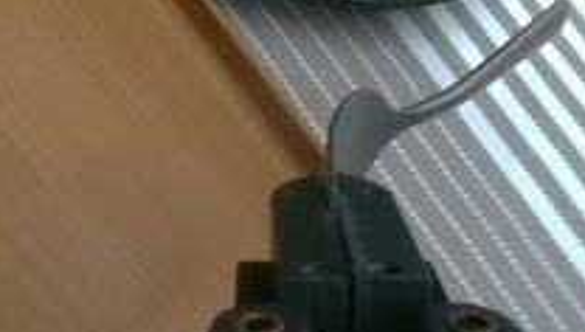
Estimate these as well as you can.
Q1. Let me know the depth of pixel (99, 319). Measure in centimetres. Tell me briefly.
A1. Looks like 16.4 cm.

Q2. Is pixel (482, 327) less than 3.2 cm out from the lens?
A2. nope

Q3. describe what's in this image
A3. A dark gripper holds a grey utensil that looks like a spoon or fork, above a wooden surface and a grey and white striped mat, with part of a dark object at the top edge.

Q4. Depth-wise, which is further back, the striped mat at pixel (580, 178) or pixel (139, 46)? Answer in a sentence.
A4. That would be the striped mat at pixel (580, 178).

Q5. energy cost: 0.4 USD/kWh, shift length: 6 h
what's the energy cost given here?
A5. The energy cost is 0.4 USD/kWh.

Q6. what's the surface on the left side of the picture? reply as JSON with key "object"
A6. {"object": "brown wooden-looking surface"}

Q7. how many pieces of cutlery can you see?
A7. There is one piece of cutlery.

